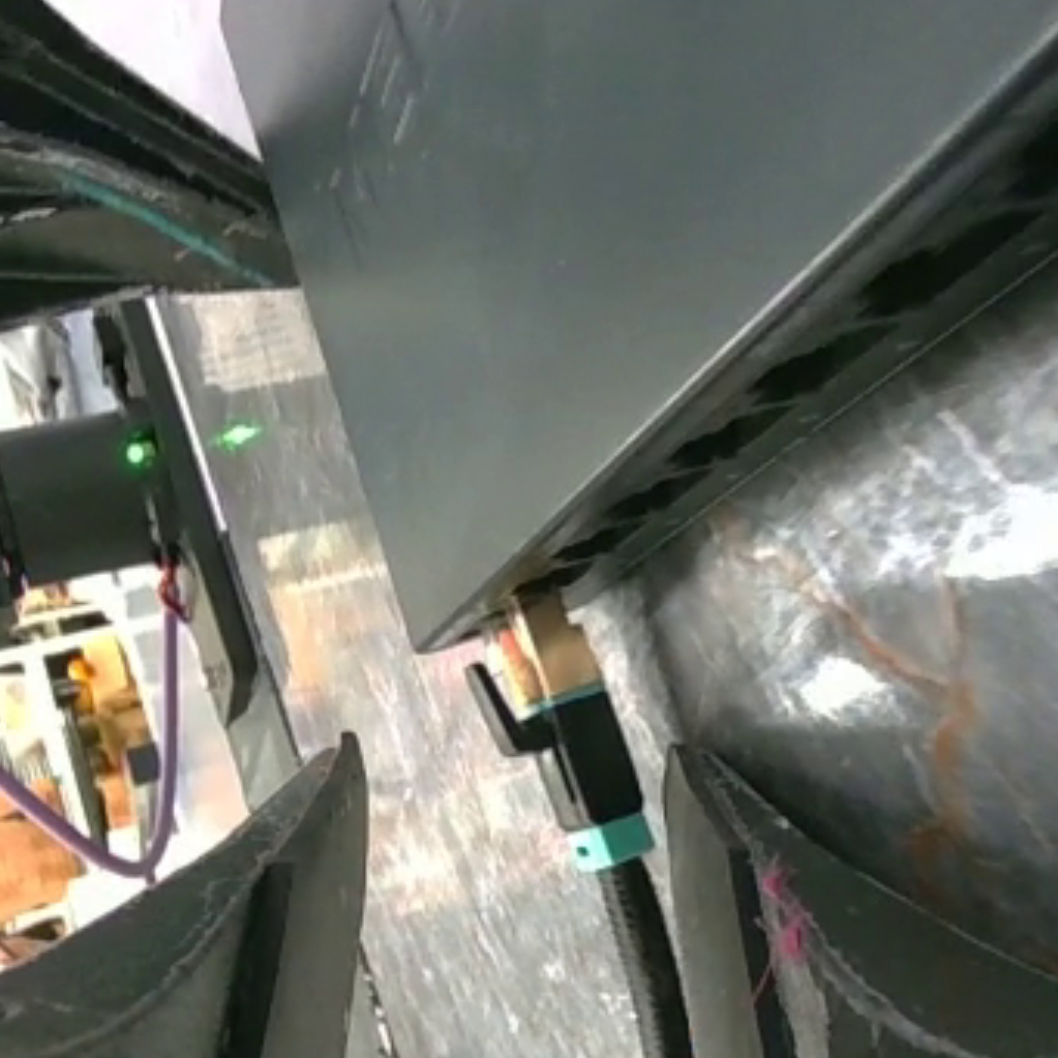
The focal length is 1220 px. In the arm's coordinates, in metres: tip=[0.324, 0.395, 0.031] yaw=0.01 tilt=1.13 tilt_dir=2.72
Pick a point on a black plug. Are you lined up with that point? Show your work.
Black plug: at (569, 752)
Going straight down, the gripper lands at: (556, 765)
Gap right in the picture ≈ 0.003 m
Gap up in the picture ≈ 0.003 m
Picture right, in the arm's axes = (cos(yaw), sin(yaw)) = (cos(0.01), sin(0.01)) = (1.000, 0.010)
Picture up, in the arm's axes = (-sin(yaw), cos(yaw)) = (-0.010, 1.000)
Move = gap right × picture right + gap up × picture up = 0.003 × (1.000, 0.010) + 0.003 × (-0.010, 1.000) = (0.003, 0.003) m
Target = tip + move = (0.324, 0.395) + (0.003, 0.003) = (0.327, 0.398) m
Distance to move = √(0.003² + 0.003²) = 0.004 m
Lined up (within 0.02 m)? 0.004 < 0.02, so yes
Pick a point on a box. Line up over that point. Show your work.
Box: at (727, 141)
Going straight down, the gripper lands at: (556, 765)
Gap right in the picture ≈ 0.045 m
Gap up in the picture ≈ 0.078 m
Picture right, in the arm's axes = (cos(yaw), sin(yaw)) = (cos(0.01), sin(0.01)) = (1.000, 0.010)
Picture up, in the arm's axes = (-sin(yaw), cos(yaw)) = (-0.010, 1.000)
Move = gap right × picture right + gap up × picture up = 0.045 × (1.000, 0.010) + 0.078 × (-0.010, 1.000) = (0.044, 0.078) m
Target = tip + move = (0.324, 0.395) + (0.044, 0.078) = (0.368, 0.473) m
Distance to move = √(0.044² + 0.078²) = 0.090 m
Lined up to begin with (within 0.02 m)? 0.090 ≥ 0.02, so no
